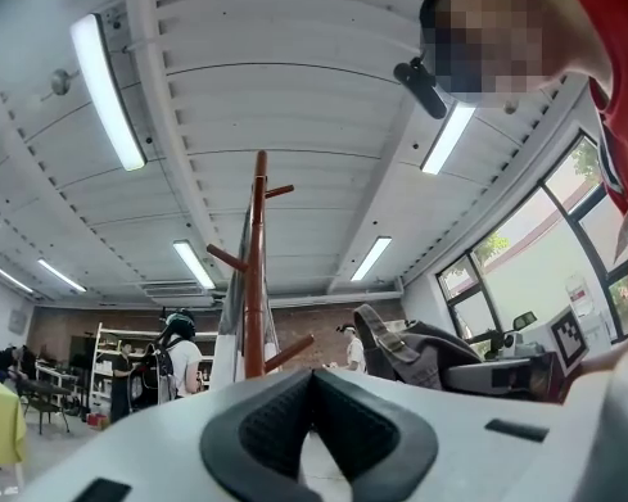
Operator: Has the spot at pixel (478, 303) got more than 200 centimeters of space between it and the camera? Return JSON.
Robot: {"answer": true}
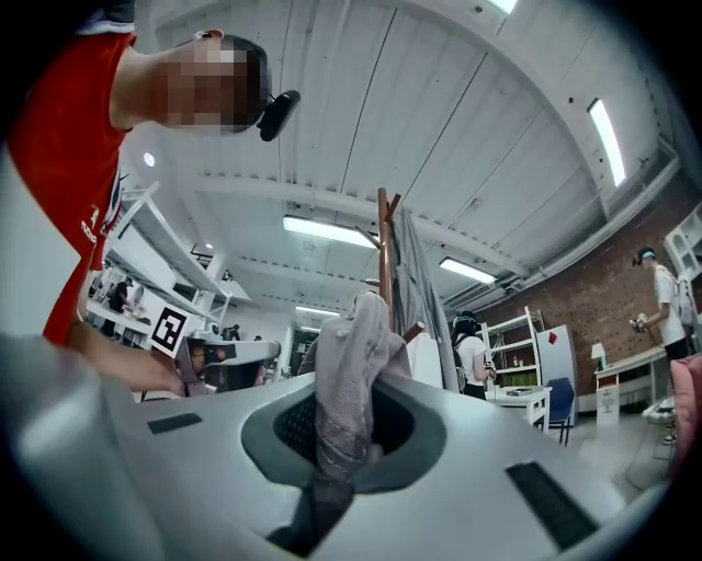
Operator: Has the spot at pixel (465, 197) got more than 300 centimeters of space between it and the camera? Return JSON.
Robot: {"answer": false}
